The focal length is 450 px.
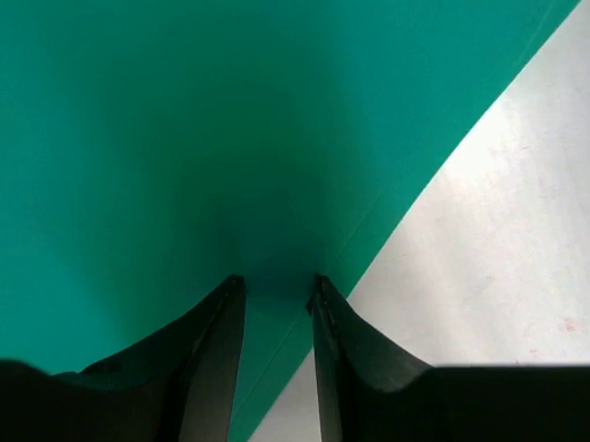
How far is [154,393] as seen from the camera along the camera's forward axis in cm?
5.7

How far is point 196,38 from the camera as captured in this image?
0.12 meters

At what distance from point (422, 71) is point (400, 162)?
2.6cm

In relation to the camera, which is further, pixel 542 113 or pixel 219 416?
pixel 542 113

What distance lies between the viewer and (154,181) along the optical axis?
13.8 cm

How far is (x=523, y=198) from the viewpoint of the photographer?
135mm

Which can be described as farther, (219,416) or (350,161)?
(350,161)

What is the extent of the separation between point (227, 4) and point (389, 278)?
0.308ft

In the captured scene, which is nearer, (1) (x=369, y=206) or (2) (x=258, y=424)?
(1) (x=369, y=206)

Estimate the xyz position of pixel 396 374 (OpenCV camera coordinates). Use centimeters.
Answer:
(1.6, 2.5, 7.2)

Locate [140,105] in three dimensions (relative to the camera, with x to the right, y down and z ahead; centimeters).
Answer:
(-4.5, -3.4, 13.2)

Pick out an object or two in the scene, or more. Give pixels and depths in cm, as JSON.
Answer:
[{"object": "green cover", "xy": [102, 126], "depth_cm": 13.4}]

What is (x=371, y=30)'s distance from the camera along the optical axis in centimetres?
12.2

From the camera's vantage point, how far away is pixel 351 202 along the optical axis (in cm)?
13.8

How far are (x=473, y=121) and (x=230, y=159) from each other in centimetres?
7.2

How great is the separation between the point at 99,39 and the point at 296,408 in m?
0.14

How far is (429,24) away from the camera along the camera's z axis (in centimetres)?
12.1

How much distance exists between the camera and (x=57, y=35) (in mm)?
127
